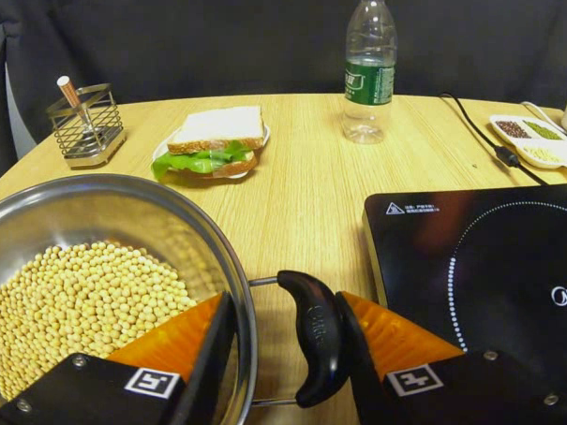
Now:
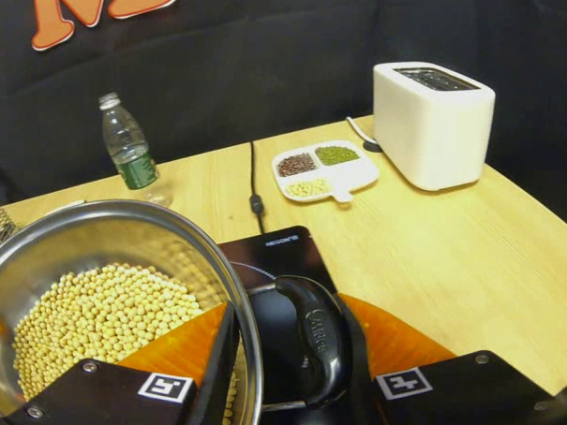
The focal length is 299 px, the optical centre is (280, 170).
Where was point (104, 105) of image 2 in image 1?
out of view
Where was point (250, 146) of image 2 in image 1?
[443, 101]
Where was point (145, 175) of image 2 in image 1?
[383, 95]
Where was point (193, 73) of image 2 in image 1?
[403, 11]
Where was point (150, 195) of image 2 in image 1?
[373, 122]
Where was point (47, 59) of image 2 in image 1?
out of view
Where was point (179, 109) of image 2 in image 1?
hidden
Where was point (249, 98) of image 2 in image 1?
[448, 55]
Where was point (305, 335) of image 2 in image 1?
on the gripper
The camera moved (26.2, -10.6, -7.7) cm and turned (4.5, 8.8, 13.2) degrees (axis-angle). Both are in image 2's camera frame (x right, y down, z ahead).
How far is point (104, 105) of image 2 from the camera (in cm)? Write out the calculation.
In image 1: out of view, so can't triangulate
Depth ≈ 37.6 cm
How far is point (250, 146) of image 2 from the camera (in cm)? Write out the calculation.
In image 1: (443, 101)
Lens distortion: too large to triangulate
Depth ≈ 62.6 cm
